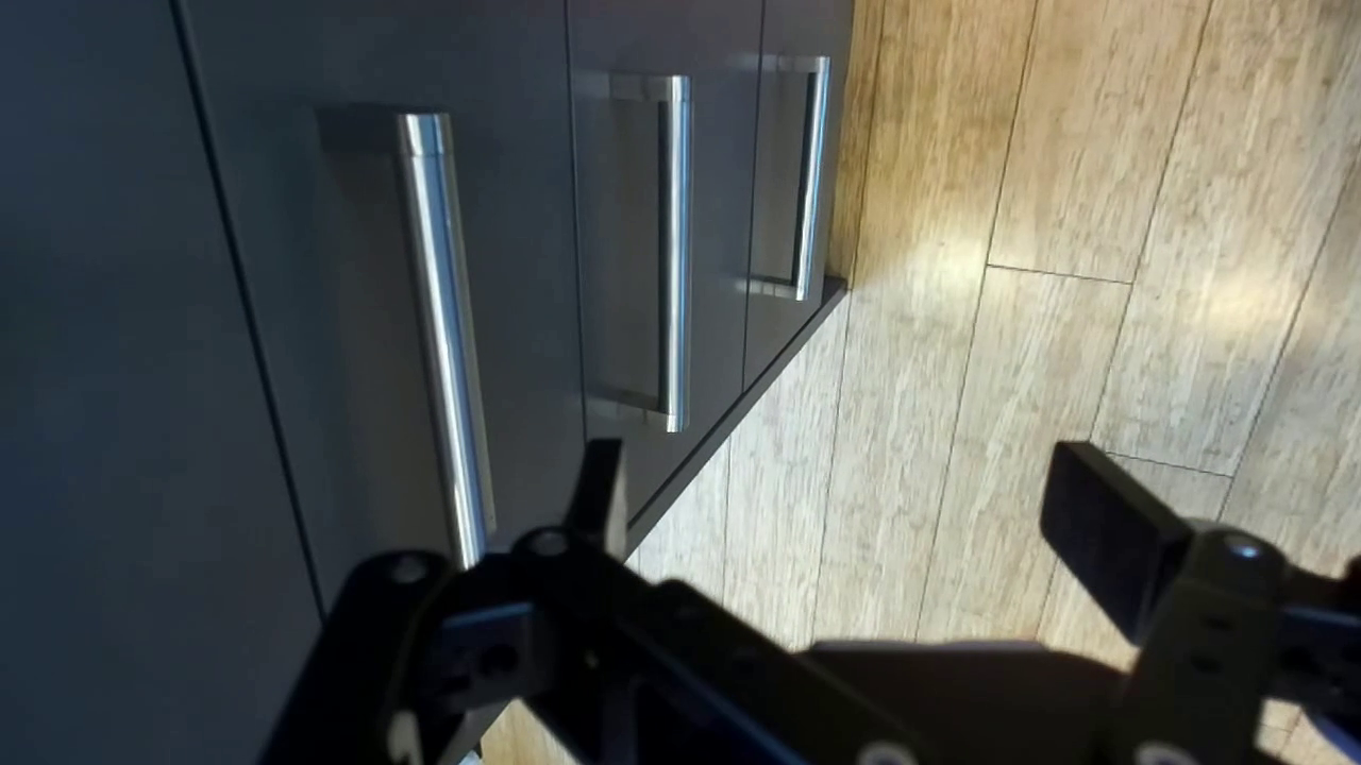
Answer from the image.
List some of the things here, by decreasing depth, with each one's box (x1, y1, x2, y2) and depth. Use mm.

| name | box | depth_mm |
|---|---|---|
| dark gray cabinet | [744, 0, 853, 385] | 575 |
| dark gray cabinet | [568, 0, 761, 511] | 330 |
| dark gray cabinet | [185, 0, 584, 597] | 219 |
| dark gray cabinet | [0, 0, 319, 764] | 193 |

